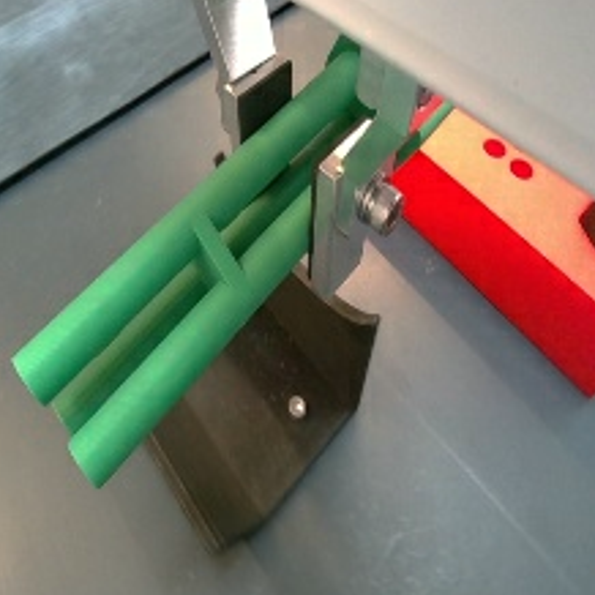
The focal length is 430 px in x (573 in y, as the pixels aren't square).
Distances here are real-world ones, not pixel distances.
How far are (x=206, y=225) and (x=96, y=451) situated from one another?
0.054 meters

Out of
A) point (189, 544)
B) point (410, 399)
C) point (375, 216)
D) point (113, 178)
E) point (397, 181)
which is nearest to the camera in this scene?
point (375, 216)

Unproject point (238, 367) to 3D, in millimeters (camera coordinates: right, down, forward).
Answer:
(-37, 33, 262)

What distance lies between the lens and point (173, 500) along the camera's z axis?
0.233 metres

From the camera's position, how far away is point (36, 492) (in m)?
0.233

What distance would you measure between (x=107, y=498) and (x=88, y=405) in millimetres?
141

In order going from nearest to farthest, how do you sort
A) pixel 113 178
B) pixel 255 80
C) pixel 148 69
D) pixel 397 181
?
pixel 255 80 → pixel 397 181 → pixel 113 178 → pixel 148 69

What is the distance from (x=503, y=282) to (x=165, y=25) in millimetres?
332

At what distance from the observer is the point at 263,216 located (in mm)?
141

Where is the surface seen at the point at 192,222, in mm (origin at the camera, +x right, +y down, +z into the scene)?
(-30, -16, 120)

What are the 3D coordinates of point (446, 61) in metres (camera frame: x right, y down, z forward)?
(0.024, -0.029, 0.070)

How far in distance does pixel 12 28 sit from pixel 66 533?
0.301 m

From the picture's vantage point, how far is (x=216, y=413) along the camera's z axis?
24.9 cm

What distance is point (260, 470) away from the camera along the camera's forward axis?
235 millimetres

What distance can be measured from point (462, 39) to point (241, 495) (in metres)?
0.201

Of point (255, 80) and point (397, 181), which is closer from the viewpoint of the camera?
point (255, 80)

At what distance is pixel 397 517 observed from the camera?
0.233 meters

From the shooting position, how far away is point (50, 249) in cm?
31.1

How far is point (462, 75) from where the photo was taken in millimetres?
69

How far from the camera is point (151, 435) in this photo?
0.211m

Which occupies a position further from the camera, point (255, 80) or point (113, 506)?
point (113, 506)

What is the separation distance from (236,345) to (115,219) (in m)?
0.135

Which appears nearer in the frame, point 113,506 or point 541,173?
point 113,506
